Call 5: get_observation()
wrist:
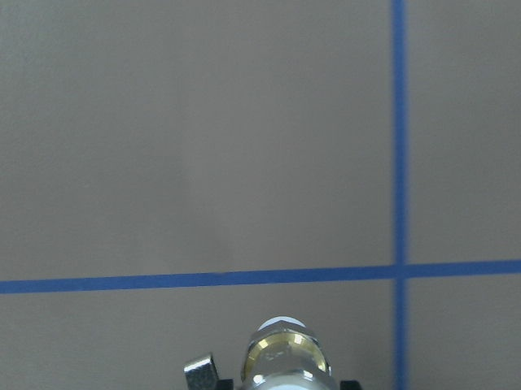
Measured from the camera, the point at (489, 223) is 28cm away.
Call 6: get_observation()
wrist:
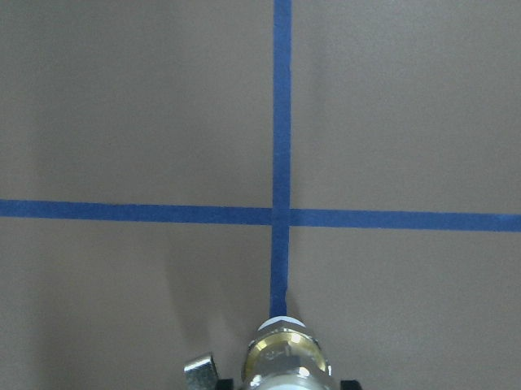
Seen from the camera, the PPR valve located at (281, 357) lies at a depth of 17cm.
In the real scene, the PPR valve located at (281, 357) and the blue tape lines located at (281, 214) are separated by 8cm, point to point.
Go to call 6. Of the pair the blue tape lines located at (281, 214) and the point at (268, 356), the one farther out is the blue tape lines located at (281, 214).
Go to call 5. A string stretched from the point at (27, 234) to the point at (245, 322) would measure 18cm.
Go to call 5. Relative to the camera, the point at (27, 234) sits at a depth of 30cm.
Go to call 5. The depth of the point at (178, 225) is 29cm.
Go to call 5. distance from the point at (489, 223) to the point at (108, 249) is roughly 29cm
